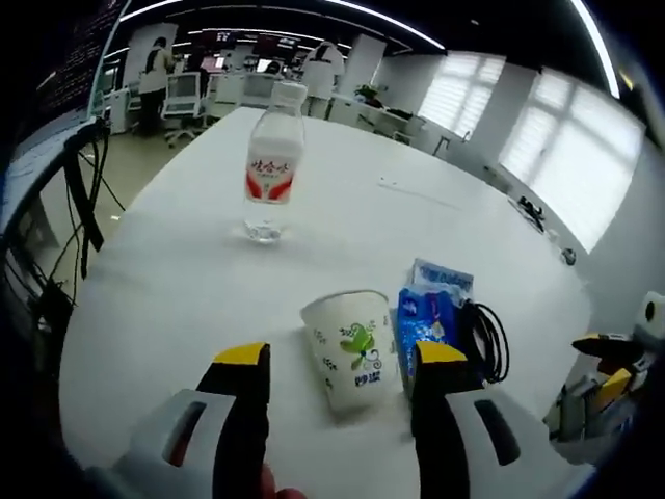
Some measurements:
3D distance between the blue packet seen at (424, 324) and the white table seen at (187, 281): 250 millimetres
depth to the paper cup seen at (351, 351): 134 millimetres
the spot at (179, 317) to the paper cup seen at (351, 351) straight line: 155 millimetres
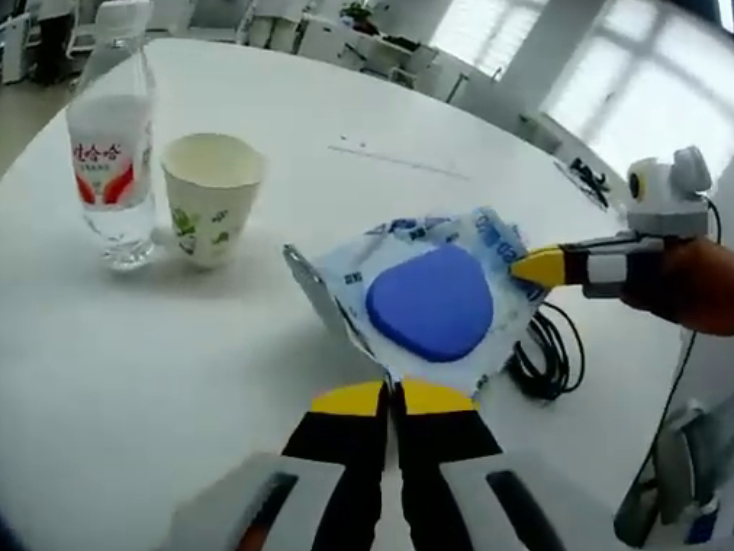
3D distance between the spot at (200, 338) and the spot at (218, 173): 112 millimetres
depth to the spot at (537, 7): 1999 millimetres
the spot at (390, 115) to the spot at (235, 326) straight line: 597 millimetres
